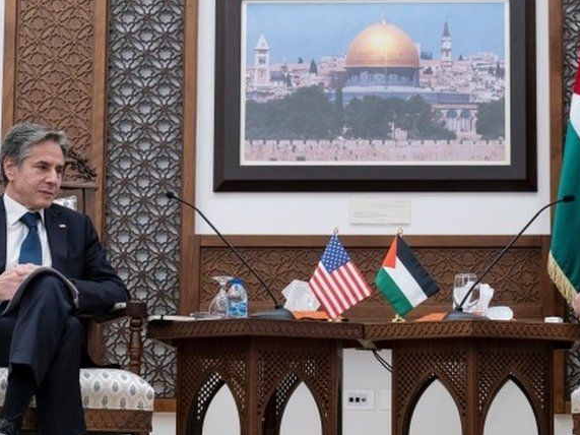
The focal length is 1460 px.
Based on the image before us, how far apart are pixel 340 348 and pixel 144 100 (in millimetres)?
1729

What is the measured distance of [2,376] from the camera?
4167 millimetres

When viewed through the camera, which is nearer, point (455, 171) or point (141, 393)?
point (141, 393)

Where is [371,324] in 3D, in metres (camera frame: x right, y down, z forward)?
(0.25, 0.33, 4.42)

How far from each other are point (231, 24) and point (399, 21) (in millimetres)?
670

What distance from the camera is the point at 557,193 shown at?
557 centimetres

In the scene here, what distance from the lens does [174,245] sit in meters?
5.76

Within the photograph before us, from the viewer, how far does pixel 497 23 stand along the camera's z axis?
5.71 meters

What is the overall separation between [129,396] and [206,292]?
147 cm

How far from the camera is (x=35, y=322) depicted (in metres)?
4.11

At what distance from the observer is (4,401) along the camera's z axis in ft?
13.4

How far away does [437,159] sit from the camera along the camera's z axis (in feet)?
18.7

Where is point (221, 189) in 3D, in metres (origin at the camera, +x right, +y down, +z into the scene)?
(-0.27, -0.11, 5.73)

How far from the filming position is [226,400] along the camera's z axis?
5.65m

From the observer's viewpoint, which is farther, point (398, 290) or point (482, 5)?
point (482, 5)

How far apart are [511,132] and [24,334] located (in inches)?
91.9

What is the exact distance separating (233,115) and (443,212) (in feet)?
3.01

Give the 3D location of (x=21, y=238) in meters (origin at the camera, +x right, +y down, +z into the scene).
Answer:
(-0.84, 0.07, 4.63)

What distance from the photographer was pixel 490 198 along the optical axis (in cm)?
564

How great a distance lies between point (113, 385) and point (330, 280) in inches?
37.2

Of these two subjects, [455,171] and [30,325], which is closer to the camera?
[30,325]
